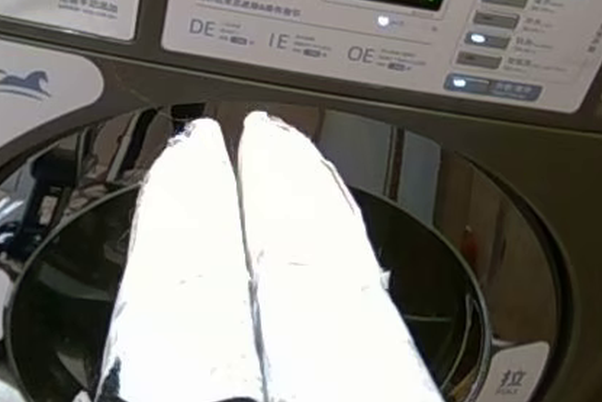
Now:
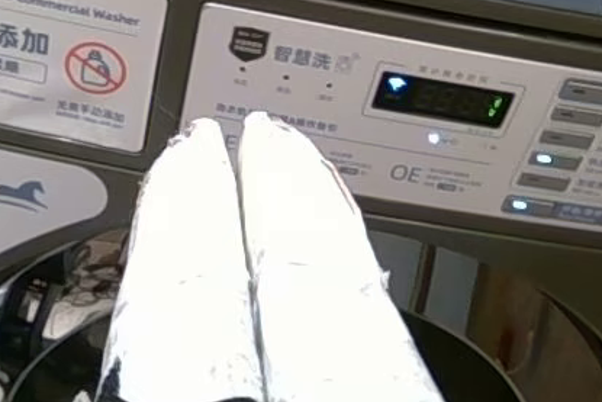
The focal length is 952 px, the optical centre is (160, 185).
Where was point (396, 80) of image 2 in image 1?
out of view
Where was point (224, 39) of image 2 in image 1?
out of view
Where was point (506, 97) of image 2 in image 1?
out of view
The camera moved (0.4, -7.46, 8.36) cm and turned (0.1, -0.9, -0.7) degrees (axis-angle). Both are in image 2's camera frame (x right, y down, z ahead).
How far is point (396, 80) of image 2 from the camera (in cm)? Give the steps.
In image 1: out of view, so can't triangulate
Depth by eye ~ 48.5 cm
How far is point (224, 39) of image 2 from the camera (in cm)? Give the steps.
In image 1: out of view, so can't triangulate
Depth by eye ~ 48.1 cm
